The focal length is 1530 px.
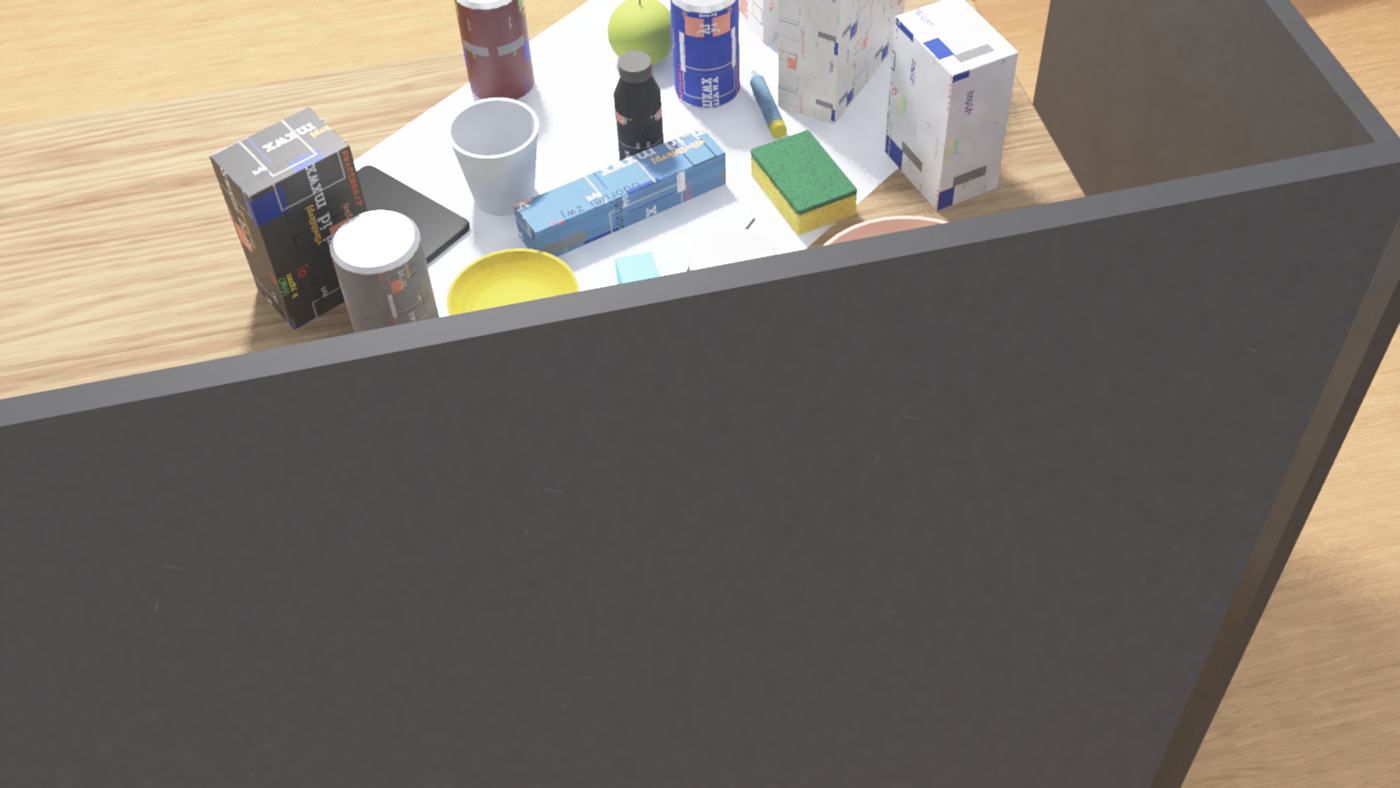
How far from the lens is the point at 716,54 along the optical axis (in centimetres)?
147.1

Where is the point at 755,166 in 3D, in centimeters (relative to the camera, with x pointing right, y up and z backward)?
(5.2, 21.3, -143.8)

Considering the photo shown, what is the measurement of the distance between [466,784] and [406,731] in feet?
0.36

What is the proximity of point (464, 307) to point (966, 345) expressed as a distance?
0.53 meters

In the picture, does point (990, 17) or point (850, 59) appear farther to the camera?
point (990, 17)

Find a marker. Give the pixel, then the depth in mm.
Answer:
[767, 105], 1500 mm

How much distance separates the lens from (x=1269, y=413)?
3.631ft

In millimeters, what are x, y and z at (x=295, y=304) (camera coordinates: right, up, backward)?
(-351, 78, -1331)

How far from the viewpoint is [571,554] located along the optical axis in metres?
1.04

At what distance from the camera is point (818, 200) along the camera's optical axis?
1.39 meters

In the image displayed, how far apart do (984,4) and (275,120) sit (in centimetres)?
185.3

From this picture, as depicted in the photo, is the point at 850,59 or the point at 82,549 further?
the point at 850,59

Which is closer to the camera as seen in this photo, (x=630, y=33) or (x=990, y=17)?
(x=630, y=33)

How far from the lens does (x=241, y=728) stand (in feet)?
3.65

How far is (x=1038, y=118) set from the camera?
1.50 meters

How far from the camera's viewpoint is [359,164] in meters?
1.49

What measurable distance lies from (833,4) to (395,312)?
1.598 feet

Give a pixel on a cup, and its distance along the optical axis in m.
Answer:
[493, 137], 1.440 m

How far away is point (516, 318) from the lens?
0.87 meters
